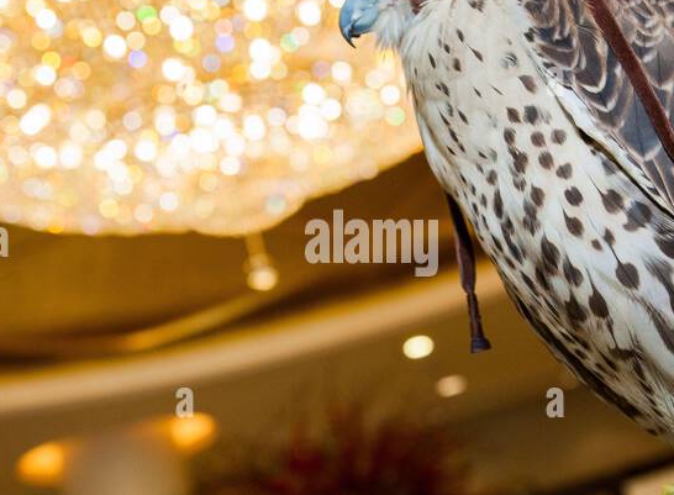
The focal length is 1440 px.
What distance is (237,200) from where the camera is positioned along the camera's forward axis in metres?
4.71

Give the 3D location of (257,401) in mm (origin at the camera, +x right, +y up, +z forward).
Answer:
(-513, -996, 9273)

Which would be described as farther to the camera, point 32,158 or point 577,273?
point 32,158

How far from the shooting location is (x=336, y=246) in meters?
7.37

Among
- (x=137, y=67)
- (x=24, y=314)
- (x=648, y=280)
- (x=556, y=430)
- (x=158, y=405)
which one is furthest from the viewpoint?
(x=556, y=430)

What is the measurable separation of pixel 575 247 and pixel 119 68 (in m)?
3.11

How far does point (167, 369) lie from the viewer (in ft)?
28.4

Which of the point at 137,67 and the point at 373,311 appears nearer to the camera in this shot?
the point at 137,67

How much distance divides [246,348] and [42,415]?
4.35ft

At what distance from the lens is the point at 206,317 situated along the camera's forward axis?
829cm

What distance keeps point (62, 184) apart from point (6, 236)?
1988 millimetres

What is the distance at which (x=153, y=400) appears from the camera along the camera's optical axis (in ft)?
29.2

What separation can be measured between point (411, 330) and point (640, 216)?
24.8 feet

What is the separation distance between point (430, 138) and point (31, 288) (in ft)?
20.7

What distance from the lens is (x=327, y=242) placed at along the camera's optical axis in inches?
272

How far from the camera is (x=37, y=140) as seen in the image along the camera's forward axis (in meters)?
4.20

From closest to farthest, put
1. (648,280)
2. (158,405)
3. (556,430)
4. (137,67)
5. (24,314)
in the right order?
1. (648,280)
2. (137,67)
3. (24,314)
4. (158,405)
5. (556,430)

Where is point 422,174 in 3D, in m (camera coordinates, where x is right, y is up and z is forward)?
(0.39, 0.33, 6.60)

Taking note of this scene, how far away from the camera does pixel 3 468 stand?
9.92 metres

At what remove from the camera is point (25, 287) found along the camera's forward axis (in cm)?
722

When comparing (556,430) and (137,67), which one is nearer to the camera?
(137,67)

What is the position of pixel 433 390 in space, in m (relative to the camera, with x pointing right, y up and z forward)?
(0.68, -1.01, 10.11)

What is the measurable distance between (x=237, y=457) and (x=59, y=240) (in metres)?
2.01
